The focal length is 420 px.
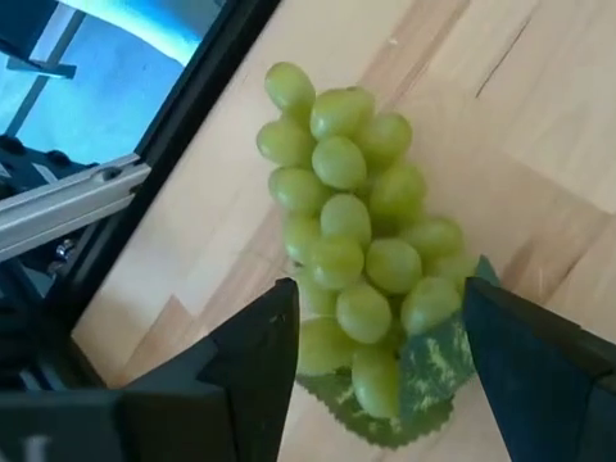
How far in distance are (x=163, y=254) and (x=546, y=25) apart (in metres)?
0.21

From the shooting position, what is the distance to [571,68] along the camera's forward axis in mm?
149

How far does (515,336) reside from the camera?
3.05 inches

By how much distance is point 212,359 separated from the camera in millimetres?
66

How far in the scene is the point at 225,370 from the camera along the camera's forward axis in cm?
6.3

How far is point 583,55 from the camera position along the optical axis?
0.485 ft

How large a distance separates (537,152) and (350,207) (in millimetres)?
79

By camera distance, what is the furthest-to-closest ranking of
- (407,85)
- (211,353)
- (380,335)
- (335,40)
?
(335,40)
(407,85)
(380,335)
(211,353)

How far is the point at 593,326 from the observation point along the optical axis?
0.13 metres

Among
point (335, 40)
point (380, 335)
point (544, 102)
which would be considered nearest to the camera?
point (380, 335)

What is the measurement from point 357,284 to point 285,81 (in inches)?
3.02

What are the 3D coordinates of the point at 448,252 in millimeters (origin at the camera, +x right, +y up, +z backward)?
(46, -7, -131)

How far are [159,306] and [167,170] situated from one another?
0.243ft

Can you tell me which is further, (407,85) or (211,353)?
(407,85)

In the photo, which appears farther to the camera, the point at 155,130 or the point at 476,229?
the point at 155,130

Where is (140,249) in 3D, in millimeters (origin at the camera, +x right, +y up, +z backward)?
(-90, -10, -235)

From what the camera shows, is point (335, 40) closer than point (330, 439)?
No

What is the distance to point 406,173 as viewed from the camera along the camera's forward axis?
137 mm

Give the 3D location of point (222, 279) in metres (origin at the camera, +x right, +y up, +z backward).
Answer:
(-0.041, -0.023, -0.208)

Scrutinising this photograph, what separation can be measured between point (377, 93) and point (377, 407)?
0.431ft

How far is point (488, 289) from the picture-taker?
93 millimetres

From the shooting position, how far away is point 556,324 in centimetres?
7.2

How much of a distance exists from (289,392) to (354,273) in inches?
1.71
